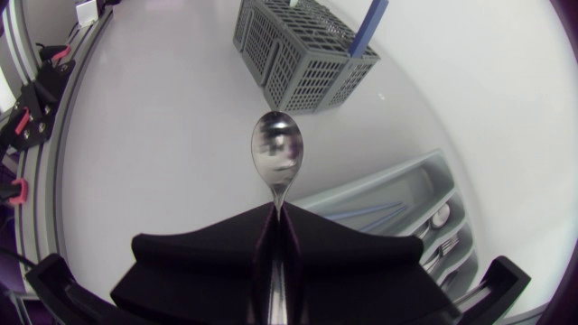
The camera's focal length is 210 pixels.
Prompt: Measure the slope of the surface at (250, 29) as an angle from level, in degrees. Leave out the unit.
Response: 88

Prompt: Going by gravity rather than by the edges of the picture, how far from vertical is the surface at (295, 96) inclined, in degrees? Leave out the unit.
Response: 1

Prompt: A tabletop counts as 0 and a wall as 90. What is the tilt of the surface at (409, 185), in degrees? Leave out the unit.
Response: 1

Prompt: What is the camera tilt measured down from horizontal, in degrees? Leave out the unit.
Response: 56

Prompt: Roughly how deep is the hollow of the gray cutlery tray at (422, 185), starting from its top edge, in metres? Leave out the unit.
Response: 0.053

